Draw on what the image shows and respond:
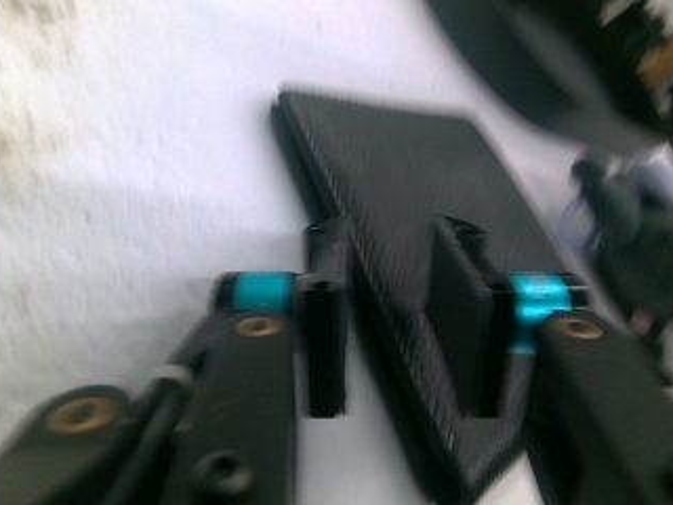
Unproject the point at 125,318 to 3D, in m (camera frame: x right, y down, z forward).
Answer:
(-0.040, 0.013, 0.087)

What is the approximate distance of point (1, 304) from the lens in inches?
3.01

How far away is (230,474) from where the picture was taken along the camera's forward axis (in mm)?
46

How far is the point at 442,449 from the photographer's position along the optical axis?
0.302 ft

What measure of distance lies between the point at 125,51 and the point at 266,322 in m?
0.084

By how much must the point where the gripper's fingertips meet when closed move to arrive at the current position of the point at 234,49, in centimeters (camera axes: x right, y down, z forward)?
(-4.3, -6.8, 2.4)

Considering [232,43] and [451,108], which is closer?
[232,43]

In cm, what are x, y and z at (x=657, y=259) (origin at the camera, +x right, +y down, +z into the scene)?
(14.9, 0.3, 20.6)

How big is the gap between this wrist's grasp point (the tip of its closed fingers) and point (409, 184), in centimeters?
3.6

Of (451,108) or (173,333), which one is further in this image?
(451,108)

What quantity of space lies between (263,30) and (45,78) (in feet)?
0.242

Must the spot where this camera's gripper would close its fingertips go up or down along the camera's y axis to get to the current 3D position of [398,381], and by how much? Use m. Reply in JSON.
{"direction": "down", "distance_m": 0.021}

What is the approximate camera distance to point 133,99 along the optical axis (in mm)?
109

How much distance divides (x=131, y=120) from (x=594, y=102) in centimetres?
39.8

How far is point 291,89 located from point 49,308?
88mm

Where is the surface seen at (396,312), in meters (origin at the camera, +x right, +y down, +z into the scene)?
(0.013, 0.013, 0.101)

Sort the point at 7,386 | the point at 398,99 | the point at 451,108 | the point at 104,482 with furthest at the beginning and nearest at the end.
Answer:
the point at 451,108
the point at 398,99
the point at 7,386
the point at 104,482

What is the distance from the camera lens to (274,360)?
2.46 inches

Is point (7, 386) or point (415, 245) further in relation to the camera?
point (415, 245)

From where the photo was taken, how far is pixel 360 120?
0.457ft

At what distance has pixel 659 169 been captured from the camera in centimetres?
21.8

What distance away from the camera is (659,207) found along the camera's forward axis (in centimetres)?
20.8

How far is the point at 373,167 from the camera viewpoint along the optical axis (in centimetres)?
12.8

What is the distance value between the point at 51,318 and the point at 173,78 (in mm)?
69

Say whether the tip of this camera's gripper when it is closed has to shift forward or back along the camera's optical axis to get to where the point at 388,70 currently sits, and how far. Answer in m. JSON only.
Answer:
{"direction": "forward", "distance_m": 0.075}

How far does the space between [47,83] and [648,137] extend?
14.39 inches

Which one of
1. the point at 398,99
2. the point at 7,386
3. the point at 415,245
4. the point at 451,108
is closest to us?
the point at 7,386
